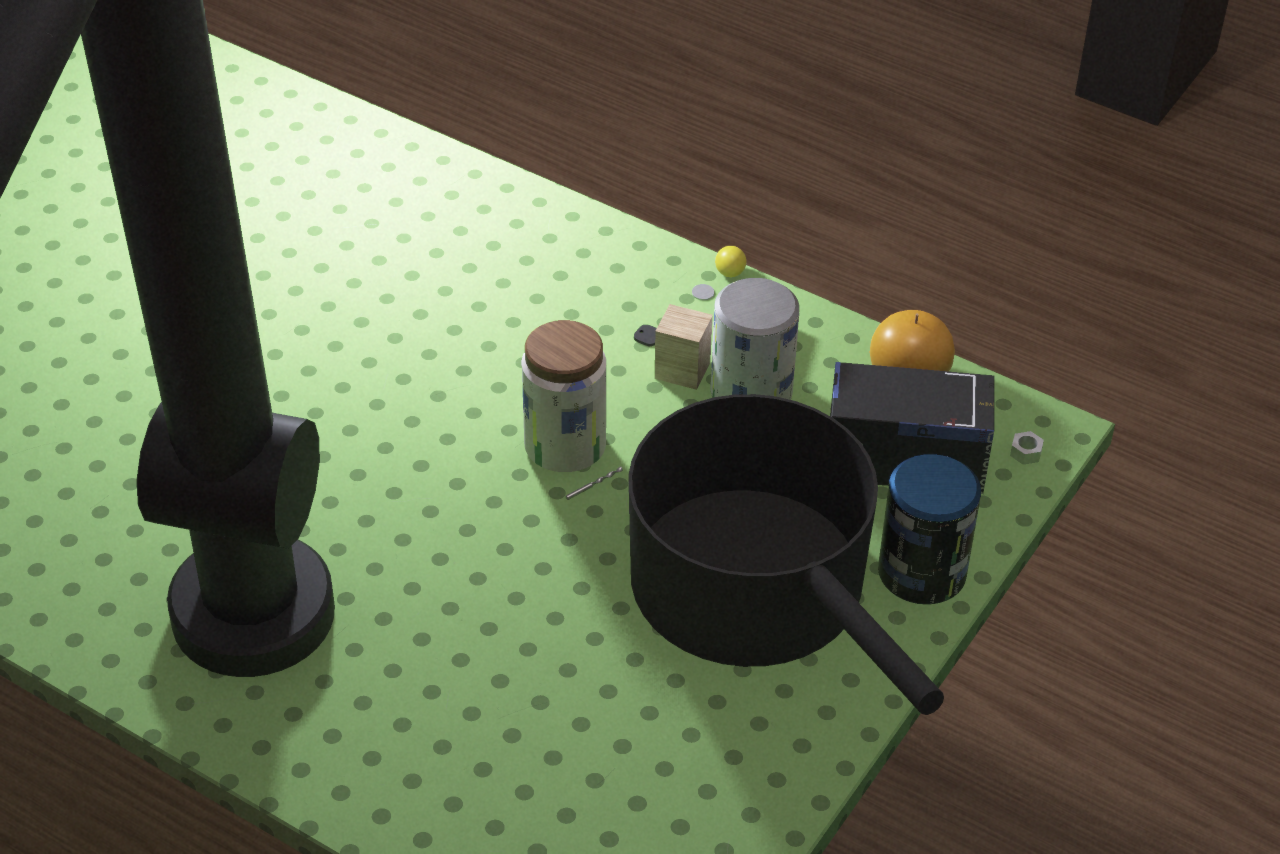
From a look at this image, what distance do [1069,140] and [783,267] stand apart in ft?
1.707

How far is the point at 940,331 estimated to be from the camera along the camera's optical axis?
80.67 inches

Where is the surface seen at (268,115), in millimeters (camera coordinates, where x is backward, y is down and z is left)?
(-2357, -318, 379)

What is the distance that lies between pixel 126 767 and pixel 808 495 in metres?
0.995

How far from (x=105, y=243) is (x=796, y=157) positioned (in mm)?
1378

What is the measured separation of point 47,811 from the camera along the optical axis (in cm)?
253.8

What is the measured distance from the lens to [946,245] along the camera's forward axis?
3224 millimetres

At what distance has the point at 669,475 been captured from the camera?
1943mm

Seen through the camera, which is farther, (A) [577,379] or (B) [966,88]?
(B) [966,88]

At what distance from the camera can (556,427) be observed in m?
1.964

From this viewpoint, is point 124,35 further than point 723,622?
No

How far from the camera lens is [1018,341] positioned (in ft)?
10.133

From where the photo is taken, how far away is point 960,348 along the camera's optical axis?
10.096 ft

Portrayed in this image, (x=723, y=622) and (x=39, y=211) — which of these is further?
(x=39, y=211)

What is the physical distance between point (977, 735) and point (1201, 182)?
1081 millimetres

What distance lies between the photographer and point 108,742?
8.545 ft

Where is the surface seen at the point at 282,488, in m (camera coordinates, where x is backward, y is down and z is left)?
(-1.724, 0.046, 0.267)
